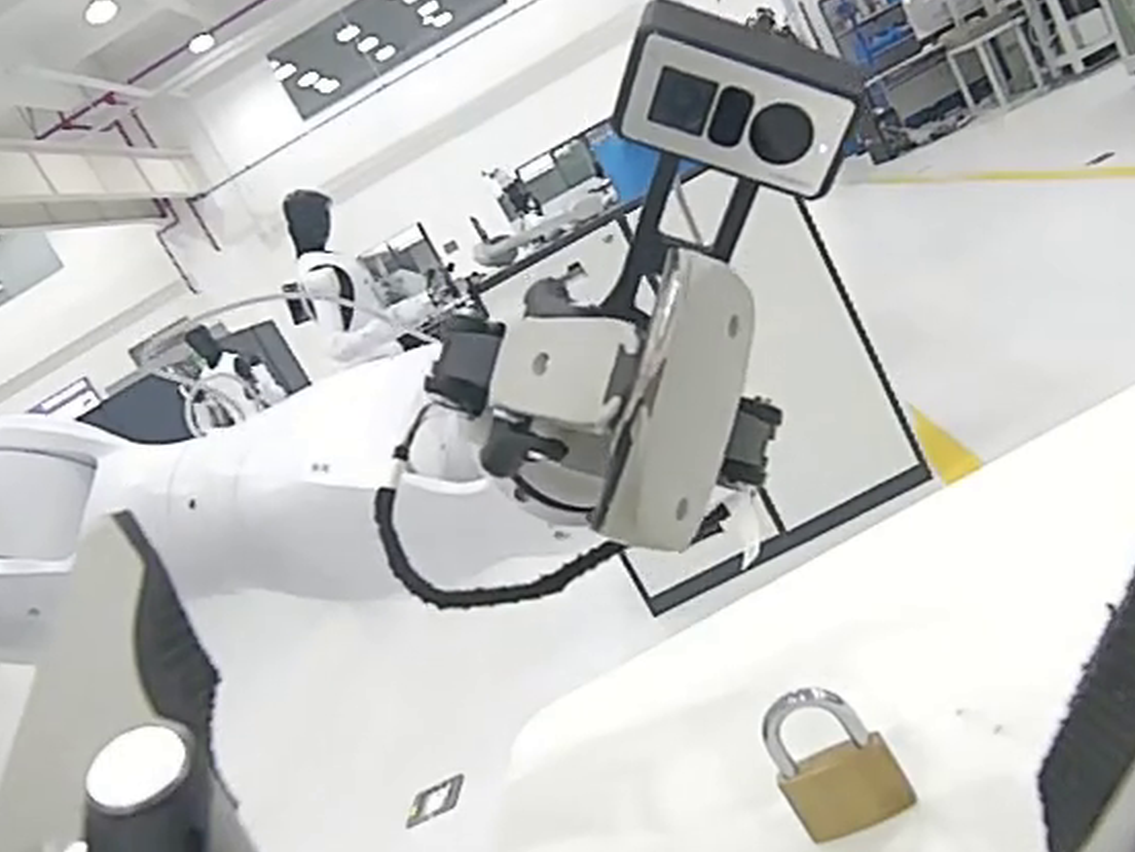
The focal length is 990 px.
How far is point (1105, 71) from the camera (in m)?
5.16
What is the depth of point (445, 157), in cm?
560.8
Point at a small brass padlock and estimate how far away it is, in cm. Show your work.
Position in the image: (844, 770)
Edges: (779, 789), (878, 734)
Size in the image = √((878 − 779)² + (789 − 734)²) = 113 px
Actual size ≈ 4.4 cm
Depth = focal length × actual size ÷ size in the image = 990 × 4.4 ÷ 113 = 38.5 cm
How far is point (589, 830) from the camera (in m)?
0.48
